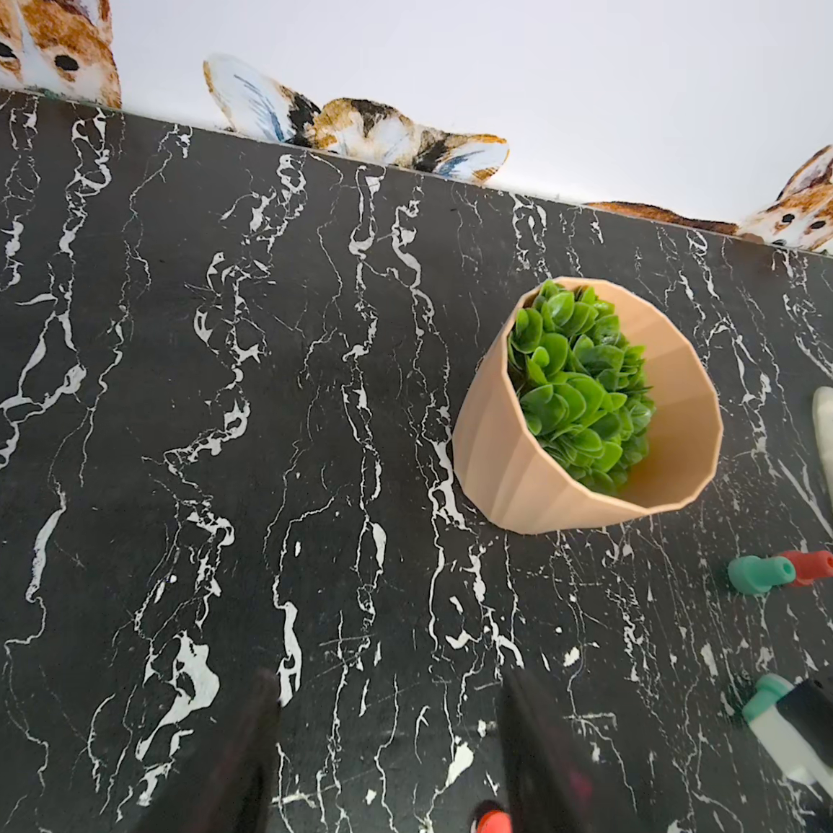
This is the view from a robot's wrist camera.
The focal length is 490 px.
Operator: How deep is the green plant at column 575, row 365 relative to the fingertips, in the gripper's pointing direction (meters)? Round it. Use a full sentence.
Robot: The remaining forward travel before the fingers are even with the green plant at column 575, row 365 is 0.17 meters.
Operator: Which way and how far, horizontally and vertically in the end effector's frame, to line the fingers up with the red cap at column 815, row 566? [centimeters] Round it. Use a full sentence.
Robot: The sideways and vertical offset from the gripper's axis to the red cap at column 815, row 566 is 31 centimeters to the right and 16 centimeters down.
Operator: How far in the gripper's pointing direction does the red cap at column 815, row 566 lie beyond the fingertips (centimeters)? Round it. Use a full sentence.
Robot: Projected onto the approach axis, the distance from the fingertips to the red cap at column 815, row 566 comes to 21 centimeters.
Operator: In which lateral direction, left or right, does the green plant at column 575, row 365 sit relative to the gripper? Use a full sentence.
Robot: From the hand's current position, the green plant at column 575, row 365 is to the right.
